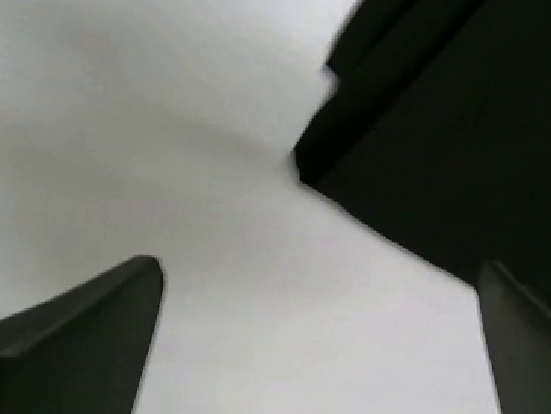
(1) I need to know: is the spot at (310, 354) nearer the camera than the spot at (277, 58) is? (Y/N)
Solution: N
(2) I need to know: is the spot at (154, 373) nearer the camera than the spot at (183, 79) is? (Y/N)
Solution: N
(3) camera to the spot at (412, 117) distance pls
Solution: 23.4 cm
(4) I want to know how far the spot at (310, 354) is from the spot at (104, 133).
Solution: 15.1 cm
